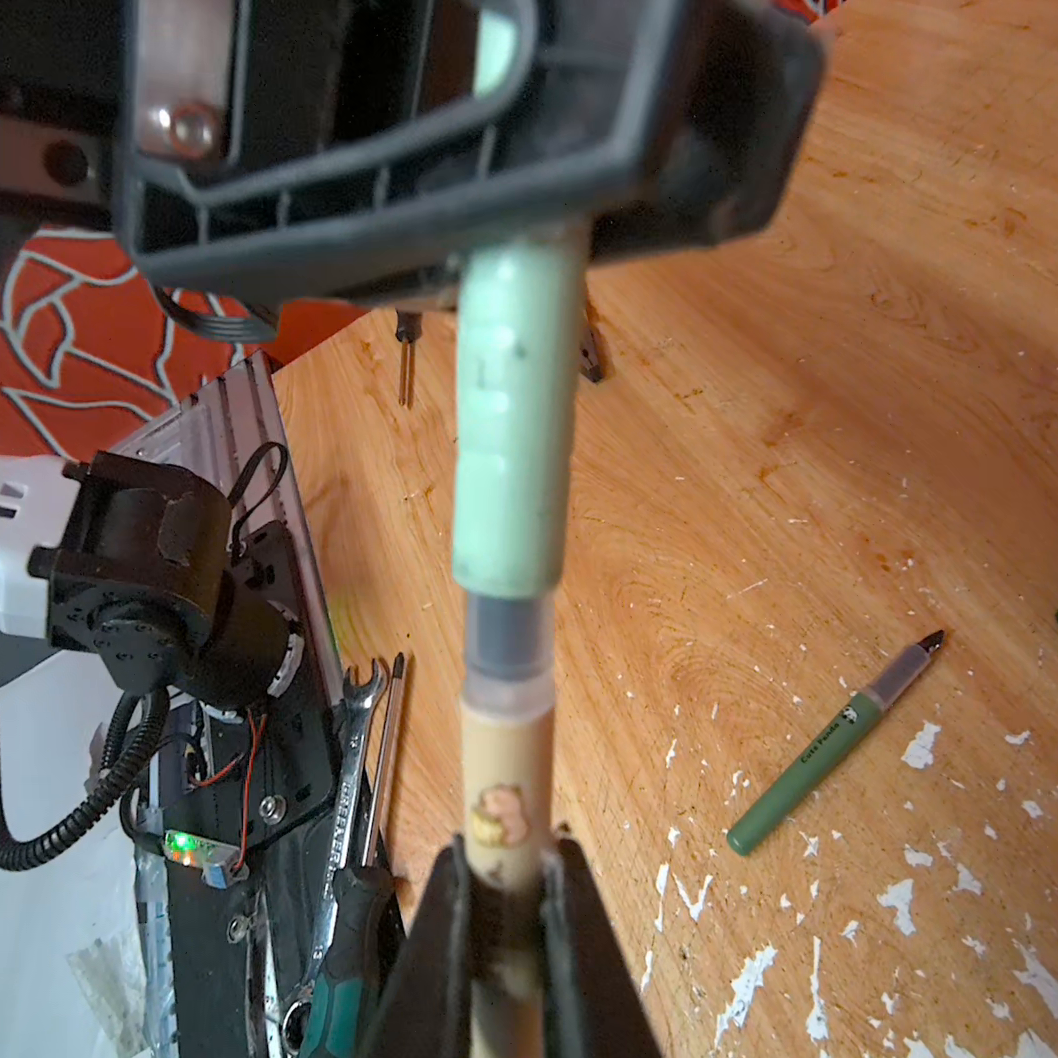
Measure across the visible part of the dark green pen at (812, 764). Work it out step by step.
Physical size ≈ 12.2 cm
Edges: (734, 850), (936, 631)
Size in pixels = √((936 - 734)² + (850 - 631)²) = 298 px
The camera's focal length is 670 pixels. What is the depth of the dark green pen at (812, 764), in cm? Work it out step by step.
Distance from the camera = focal length · physical size / size in pixels = 670 · 12.2 / 298 = 27.4 cm
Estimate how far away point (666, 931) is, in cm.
26.8
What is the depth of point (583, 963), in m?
0.070
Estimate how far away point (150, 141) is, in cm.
8.4
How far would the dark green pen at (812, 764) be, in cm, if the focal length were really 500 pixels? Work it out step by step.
Distance from the camera = focal length · physical size / size in pixels = 500 · 12.2 / 298 = 20.5 cm
